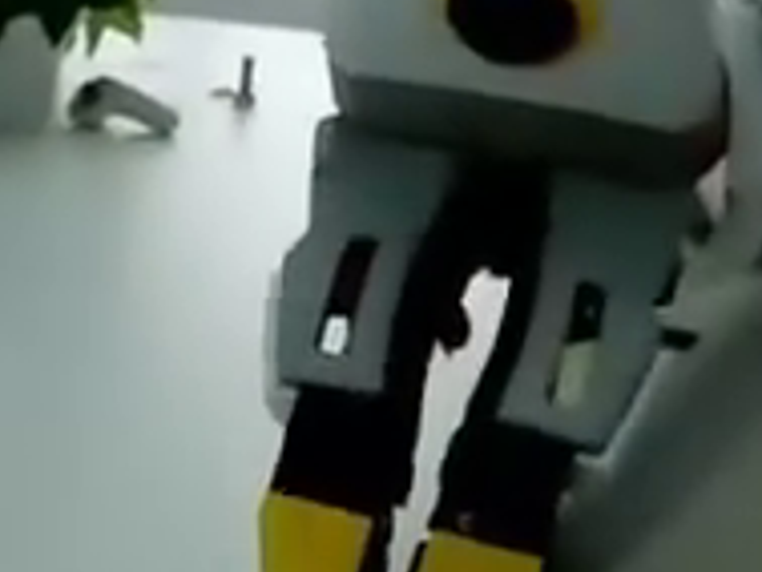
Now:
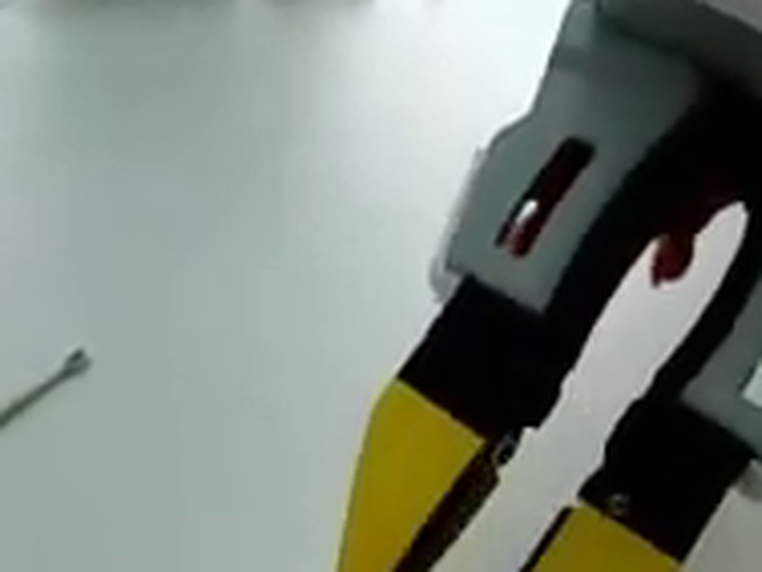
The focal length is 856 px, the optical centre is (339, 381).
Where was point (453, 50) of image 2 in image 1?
[244, 190]
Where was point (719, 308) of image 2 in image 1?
moved
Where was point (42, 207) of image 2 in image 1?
out of view
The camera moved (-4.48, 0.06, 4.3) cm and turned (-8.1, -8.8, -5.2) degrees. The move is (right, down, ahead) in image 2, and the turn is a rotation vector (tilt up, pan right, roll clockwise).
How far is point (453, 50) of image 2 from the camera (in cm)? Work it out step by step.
Same point in image 1: (244, 190)
Lens distortion: too large to triangulate
Depth ≈ 65.4 cm
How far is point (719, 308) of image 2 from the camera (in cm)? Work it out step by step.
Same point in image 1: it moved, so can't triangulate
Depth ≈ 13.8 cm
